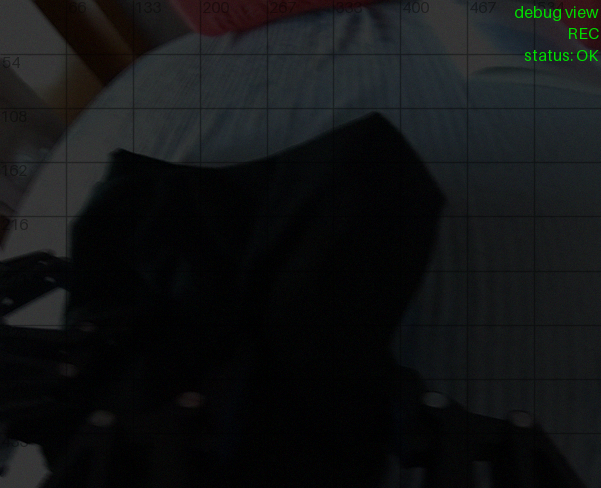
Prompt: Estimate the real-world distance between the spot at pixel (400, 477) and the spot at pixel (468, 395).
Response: 4.2 centimetres.

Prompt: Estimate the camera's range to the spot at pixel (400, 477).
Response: 8.6 centimetres.

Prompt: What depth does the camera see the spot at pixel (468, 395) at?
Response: 9.6 centimetres.

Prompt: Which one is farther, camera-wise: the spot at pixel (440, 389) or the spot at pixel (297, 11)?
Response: The spot at pixel (297, 11).

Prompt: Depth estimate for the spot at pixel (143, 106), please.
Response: 31.4 centimetres.

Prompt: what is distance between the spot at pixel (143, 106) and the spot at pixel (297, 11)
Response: 21.4 centimetres.

